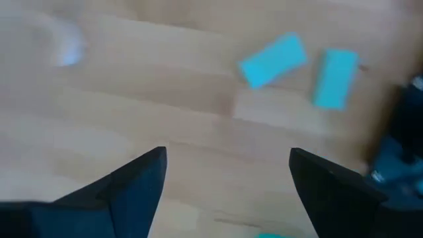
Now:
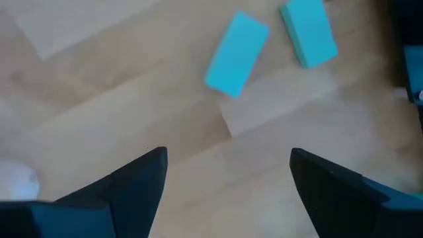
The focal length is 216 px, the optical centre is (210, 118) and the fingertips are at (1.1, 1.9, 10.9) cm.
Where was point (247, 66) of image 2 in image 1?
[273, 73]
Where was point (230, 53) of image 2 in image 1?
[268, 57]
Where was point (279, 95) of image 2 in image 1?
[282, 111]
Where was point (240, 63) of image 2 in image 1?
[271, 68]
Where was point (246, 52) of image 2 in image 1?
[279, 63]
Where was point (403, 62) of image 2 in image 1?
[378, 147]
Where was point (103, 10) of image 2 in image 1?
out of view
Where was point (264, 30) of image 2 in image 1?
[302, 56]
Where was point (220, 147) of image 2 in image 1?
[219, 118]
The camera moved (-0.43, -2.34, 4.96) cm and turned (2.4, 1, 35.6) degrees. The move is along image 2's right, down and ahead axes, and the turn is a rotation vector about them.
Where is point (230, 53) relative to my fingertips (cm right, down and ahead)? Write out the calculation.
Same point in image 1: (268, 57)
Lens distortion: small
Without the rotation = (268, 57) rotated by (-2.4, -1, -35.6) degrees = (221, 46)
Parallax in x = 221 - 230 = -9 px, too small to triangulate
Depth by eye ≈ 17.5 cm
Right of the camera = (x - centre x) * depth / focal length = (230 - 210) * 17.5 / 216 = 1.6 cm
Down from the camera = (y - centre y) * depth / focal length = (53 - 118) * 17.5 / 216 = -5.3 cm
From the fingertips = (right, down, depth) - fingertips = (1.6, -5.3, 17.5) - (1.1, 1.9, 10.9) = (0.5, -7.2, 6.6) cm
Would closing now pinch that exact spot? no
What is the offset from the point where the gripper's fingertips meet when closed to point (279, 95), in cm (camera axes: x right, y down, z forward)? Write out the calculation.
Same point in image 1: (282, 111)
Lens distortion: small
Without the rotation = (282, 111) rotated by (-2.4, -1, -35.6) degrees = (263, 80)
Parallax in x = 263 - 279 = -16 px
Pixels from centre = 263 - 210 = 53 px
Depth = (focal length * move right - pixels from centre * move ahead) / parallax = (216 * (-0.43) - 53 * 4.96) / (-16) = (-92.88 - 262.88) / (-16) = -355.76 / (-16) = 22.2 cm
Right of the camera = (x - centre x) * depth / focal length = (279 - 210) * 22.2 / 216 = 7.1 cm
Down from the camera = (y - centre y) * depth / focal length = (95 - 118) * 22.2 / 216 = -2.4 cm
From the fingertips = (right, down, depth) - fingertips = (7.1, -2.4, 22.2) - (1.1, 1.9, 10.9) = (6.0, -4.3, 11.3) cm
Would closing now pinch that exact spot? no
